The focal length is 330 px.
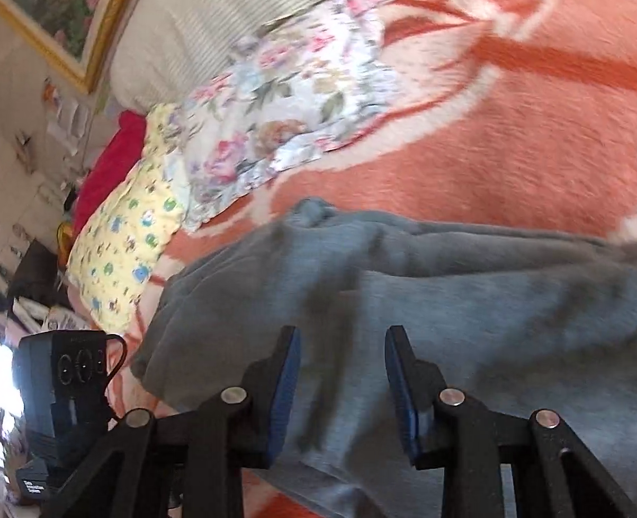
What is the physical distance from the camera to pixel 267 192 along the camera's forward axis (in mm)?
428

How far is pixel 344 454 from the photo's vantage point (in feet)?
0.498

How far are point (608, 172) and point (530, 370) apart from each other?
129mm

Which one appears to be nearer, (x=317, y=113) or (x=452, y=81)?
(x=452, y=81)

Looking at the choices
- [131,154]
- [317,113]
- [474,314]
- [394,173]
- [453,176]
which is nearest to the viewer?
[474,314]

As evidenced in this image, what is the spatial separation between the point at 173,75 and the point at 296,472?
73.0cm

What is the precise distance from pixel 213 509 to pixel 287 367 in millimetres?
54

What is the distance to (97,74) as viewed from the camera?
0.918 metres

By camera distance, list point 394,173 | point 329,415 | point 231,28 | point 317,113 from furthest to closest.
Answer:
point 231,28, point 317,113, point 394,173, point 329,415

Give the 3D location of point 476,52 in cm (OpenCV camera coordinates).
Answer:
(16.7, -22.3, 26.8)

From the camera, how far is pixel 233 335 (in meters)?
0.241

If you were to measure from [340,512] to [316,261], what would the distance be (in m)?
0.170

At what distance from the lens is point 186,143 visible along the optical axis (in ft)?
1.781

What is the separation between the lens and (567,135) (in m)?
0.157

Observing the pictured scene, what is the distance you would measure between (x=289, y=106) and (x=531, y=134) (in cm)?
30.2

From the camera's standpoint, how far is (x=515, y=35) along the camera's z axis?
0.227m

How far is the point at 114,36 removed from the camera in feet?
2.496

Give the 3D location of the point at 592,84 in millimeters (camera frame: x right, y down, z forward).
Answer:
(202, -130, 150)

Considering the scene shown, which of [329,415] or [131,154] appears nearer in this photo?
[329,415]

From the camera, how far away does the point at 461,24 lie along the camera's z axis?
335 mm

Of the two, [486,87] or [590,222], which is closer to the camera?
[590,222]

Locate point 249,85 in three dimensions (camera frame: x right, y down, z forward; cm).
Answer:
(-10.9, -26.2, 43.8)

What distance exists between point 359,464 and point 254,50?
1.825 ft
